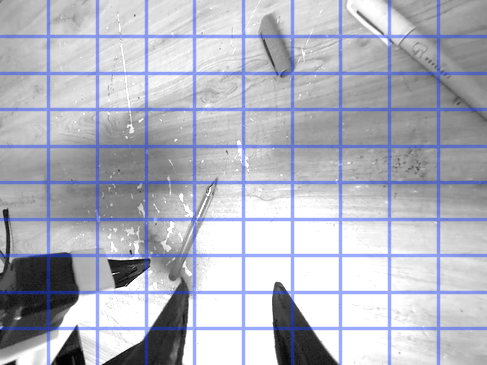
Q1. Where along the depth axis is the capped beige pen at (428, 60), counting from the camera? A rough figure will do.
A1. 14 centimetres

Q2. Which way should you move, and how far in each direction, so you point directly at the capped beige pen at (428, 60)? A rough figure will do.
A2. 14 centimetres to the right; 9 centimetres up

